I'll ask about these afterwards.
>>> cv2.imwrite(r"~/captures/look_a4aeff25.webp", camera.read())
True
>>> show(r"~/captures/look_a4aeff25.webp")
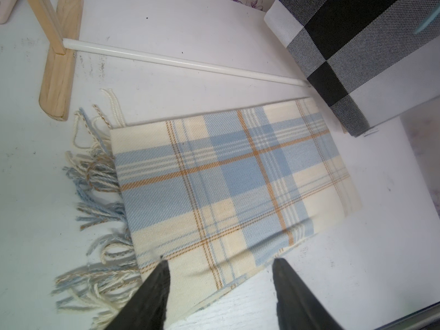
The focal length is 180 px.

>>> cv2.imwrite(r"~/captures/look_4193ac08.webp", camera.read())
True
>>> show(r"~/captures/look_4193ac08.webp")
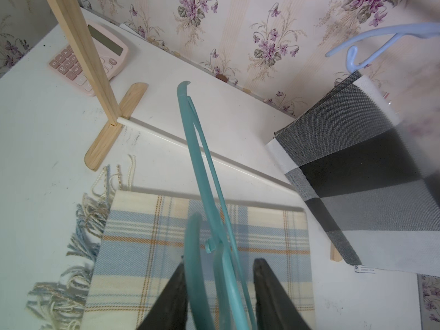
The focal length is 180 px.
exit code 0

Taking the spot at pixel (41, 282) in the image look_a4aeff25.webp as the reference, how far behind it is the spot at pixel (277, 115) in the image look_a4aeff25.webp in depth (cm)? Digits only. 17.7
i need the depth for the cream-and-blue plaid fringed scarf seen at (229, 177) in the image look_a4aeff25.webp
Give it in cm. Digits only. 30.7
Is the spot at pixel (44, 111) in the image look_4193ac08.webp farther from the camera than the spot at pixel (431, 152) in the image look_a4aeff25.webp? no
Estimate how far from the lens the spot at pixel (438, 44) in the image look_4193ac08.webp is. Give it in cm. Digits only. 33.6
